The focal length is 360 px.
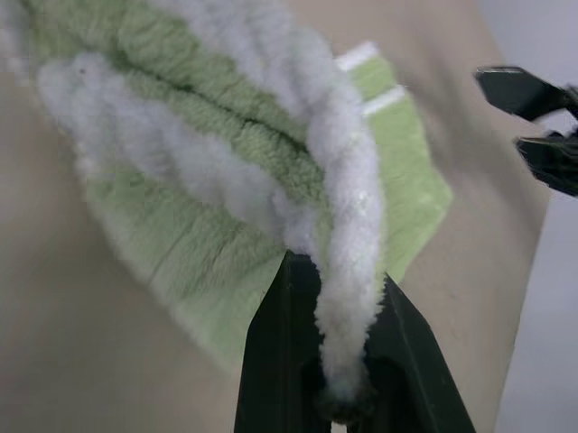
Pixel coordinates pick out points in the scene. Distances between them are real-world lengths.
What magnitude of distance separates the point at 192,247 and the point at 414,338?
65 millimetres

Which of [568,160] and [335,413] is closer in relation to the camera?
[335,413]

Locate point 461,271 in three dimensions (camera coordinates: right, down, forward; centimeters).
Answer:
(12.9, 4.0, 26.4)

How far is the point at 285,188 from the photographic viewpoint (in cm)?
7.2

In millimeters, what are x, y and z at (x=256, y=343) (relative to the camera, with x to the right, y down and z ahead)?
(-6, 21, 60)

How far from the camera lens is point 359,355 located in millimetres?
60

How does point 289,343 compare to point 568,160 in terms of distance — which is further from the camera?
point 568,160

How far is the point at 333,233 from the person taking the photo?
0.063m

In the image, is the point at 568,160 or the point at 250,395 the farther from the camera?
the point at 568,160

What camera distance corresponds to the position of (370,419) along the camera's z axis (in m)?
0.060

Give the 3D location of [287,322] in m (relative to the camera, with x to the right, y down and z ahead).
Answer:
(0.000, 0.018, 0.061)

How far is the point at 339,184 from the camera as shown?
0.202 feet

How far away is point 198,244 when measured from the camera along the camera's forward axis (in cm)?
10.2

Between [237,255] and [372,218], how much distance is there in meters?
0.053

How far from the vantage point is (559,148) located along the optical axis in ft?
0.589

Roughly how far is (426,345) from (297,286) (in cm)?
2.5

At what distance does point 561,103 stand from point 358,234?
261 mm

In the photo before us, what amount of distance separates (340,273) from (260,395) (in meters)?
0.024

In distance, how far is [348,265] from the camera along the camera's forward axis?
6.2 cm

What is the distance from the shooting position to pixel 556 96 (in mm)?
237
